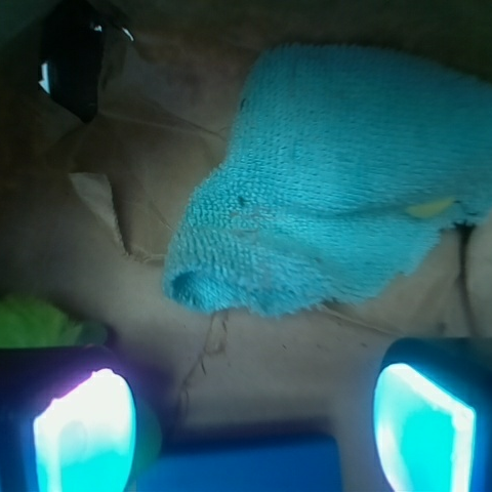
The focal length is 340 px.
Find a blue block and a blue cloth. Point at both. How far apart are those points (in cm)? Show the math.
Blue block: at (244, 464), depth ≈ 9.8 cm
Blue cloth: at (352, 179), depth ≈ 10.9 cm
Offset in the image plane ≈ 9.3 cm
Depth offset = 10.9 − 9.8 = 1.1 cm
Total distance = √(offset in the image plane² + depth offset²) = √(9.3² + 1.1²) = 9.4 cm
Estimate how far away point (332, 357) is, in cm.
12.5
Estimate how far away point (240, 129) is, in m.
0.11
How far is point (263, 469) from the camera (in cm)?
9.8
